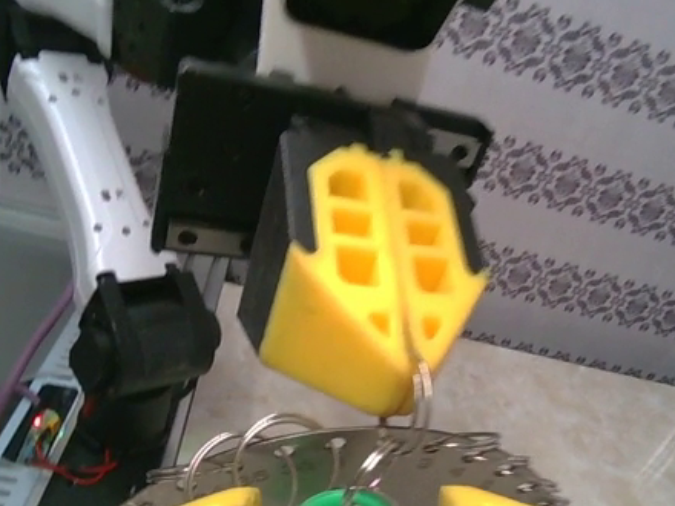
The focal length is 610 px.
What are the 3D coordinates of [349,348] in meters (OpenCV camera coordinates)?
(0.002, 0.020, 0.127)

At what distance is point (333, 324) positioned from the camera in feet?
0.42

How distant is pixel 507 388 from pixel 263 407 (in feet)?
0.96

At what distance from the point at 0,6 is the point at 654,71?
0.62m

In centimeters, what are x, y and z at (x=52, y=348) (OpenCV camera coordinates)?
(-25.1, 8.5, 53.1)

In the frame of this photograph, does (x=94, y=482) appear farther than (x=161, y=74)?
Yes

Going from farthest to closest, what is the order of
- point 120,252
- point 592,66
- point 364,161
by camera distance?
point 592,66, point 120,252, point 364,161

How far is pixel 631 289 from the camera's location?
79.5 cm

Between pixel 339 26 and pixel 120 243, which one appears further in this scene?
pixel 120 243

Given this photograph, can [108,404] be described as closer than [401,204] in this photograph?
No

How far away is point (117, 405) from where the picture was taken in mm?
414

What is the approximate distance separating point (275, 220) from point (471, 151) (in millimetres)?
83

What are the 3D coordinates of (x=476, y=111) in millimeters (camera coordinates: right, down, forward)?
(154, -157, 676)

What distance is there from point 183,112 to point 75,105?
325 mm

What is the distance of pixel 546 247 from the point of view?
0.76 meters

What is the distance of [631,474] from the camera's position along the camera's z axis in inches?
23.90

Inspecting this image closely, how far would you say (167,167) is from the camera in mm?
170

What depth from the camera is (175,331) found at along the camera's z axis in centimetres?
39.7

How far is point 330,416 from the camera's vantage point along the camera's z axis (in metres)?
0.56

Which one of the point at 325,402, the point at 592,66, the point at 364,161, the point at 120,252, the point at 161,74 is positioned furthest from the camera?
the point at 592,66

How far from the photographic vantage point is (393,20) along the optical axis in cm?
16.0

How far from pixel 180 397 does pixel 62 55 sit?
0.910ft

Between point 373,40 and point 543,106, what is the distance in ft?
1.85
